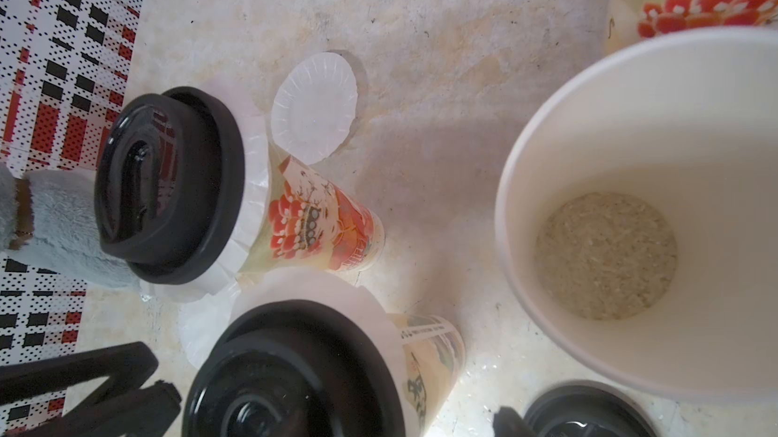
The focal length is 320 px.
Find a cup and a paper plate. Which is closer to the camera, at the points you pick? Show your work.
Cup: pixel (701, 124), depth ≈ 10.3 cm
Paper plate: pixel (314, 108), depth ≈ 34.9 cm
Comparison: 10.3 < 34.9
Closer to the camera: cup
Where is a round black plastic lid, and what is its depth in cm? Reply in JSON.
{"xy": [589, 426], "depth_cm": 21.0}
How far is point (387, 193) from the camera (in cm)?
30.8
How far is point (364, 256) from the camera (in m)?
0.279
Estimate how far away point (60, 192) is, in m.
0.358
